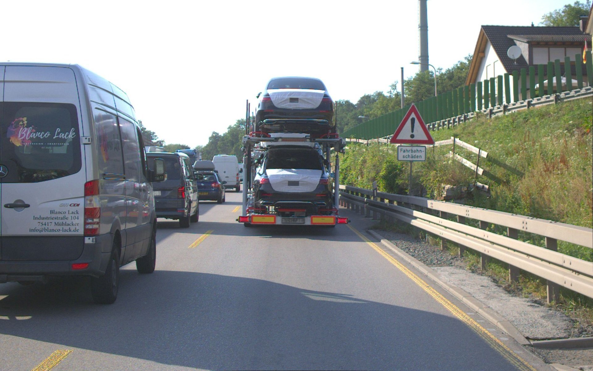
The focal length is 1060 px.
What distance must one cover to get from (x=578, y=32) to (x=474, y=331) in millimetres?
73133

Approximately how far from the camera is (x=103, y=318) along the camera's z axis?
35.7 ft

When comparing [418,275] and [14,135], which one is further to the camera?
[418,275]

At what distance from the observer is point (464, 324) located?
10.6 m

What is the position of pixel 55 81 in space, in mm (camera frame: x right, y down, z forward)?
(-2344, -971, 10366)

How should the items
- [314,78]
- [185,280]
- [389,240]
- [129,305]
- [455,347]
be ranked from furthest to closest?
1. [314,78]
2. [389,240]
3. [185,280]
4. [129,305]
5. [455,347]

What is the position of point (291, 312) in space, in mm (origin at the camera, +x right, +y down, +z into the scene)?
(-32, 1397, 11438)

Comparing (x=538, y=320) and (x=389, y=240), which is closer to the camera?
(x=538, y=320)

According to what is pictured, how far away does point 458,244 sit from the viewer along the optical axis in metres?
18.9

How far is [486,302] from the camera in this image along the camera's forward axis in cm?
1181

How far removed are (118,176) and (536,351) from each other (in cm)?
516

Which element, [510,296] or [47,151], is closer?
[47,151]

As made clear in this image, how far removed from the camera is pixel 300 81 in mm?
23835

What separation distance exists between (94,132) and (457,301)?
15.3 feet

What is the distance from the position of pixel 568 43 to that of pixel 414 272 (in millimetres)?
62399

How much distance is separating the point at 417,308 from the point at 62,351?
4.31 m

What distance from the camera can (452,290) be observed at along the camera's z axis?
13435 mm

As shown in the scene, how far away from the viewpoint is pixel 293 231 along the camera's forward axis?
2637cm

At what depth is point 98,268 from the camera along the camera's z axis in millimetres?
10337

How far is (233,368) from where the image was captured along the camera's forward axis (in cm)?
822

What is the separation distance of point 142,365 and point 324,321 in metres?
2.96

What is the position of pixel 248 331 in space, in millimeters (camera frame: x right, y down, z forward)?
(-442, 1416, 10097)

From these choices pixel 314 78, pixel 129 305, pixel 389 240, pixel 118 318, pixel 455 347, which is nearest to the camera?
pixel 455 347
